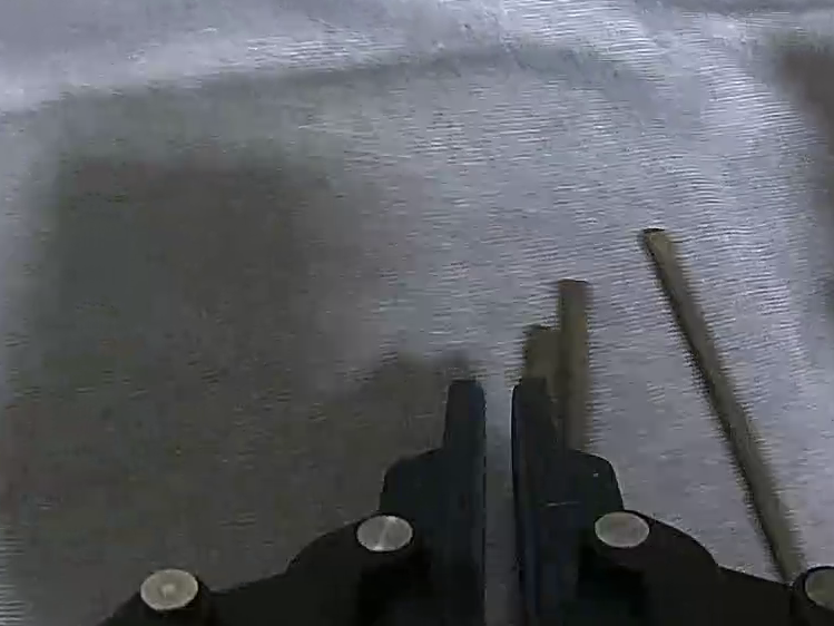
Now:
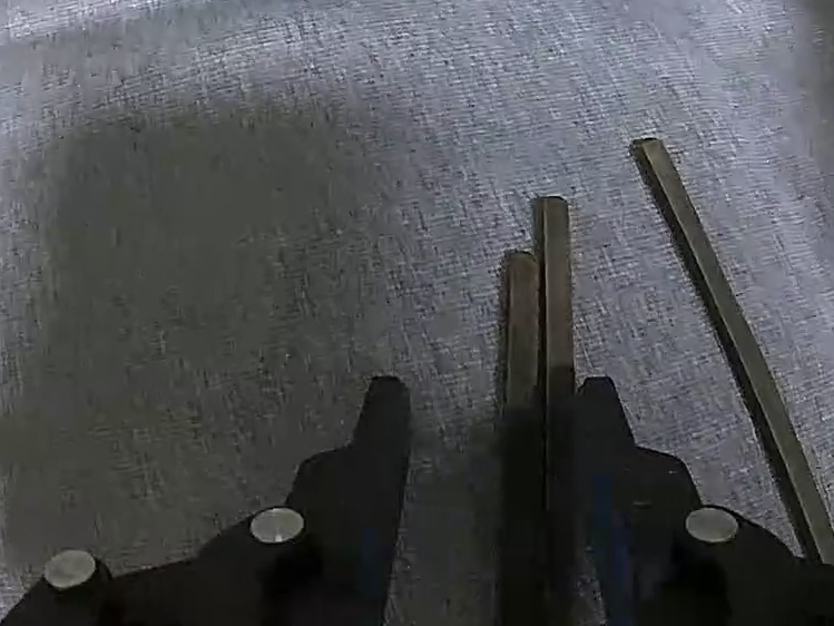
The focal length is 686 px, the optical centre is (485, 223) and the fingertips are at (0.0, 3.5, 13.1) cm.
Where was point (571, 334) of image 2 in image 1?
[584, 401]
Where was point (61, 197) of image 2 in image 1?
[114, 250]
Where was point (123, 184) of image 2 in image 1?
[174, 242]
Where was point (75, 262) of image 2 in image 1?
[118, 313]
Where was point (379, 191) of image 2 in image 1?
[412, 266]
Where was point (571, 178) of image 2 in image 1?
[586, 263]
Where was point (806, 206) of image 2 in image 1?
[792, 292]
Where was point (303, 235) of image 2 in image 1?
[338, 303]
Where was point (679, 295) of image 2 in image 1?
[679, 369]
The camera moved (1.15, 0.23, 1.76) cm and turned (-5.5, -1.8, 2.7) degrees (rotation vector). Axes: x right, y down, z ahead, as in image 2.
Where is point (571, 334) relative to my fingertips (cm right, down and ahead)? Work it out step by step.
In image 1: (584, 401)
Lens distortion: small
Corrected for the turn = (584, 401) rotated by (5.5, 1.8, -2.7) degrees = (611, 328)
Disparity in x = 611 - 571 = 40 px
Pixels from centre = 611 - 485 = 126 px
Depth = (focal length * move right - pixels from centre * move ahead) / disparity = (686 * 1.15 - 126 * 1.76) / 40 = (788.9 - 221.76) / 40 = 567.14 / 40 = 14.2 cm
Right of the camera = (x - centre x) * depth / focal length = (571 - 485) * 14.2 / 686 = 1.8 cm
Down from the camera = (y - centre y) * depth / focal length = (334 - 223) * 14.2 / 686 = 2.3 cm
From the fingertips = (right, down, depth) - fingertips = (1.8, 2.3, 14.2) - (0.0, 3.5, 13.1) = (1.8, -1.2, 1.1) cm
Would the fingertips close on that exact spot? maybe
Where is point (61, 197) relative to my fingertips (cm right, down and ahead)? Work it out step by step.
In image 1: (114, 250)
Lens distortion: too large to triangulate
Estimated depth ~ 13.4 cm
Right of the camera ~ -9.6 cm
Down from the camera ~ -0.6 cm
From the fingertips = (right, down, depth) - fingertips = (-9.6, -0.6, 13.4) - (0.0, 3.5, 13.1) = (-9.6, -4.1, 0.3) cm
Would the fingertips close on that exact spot? no
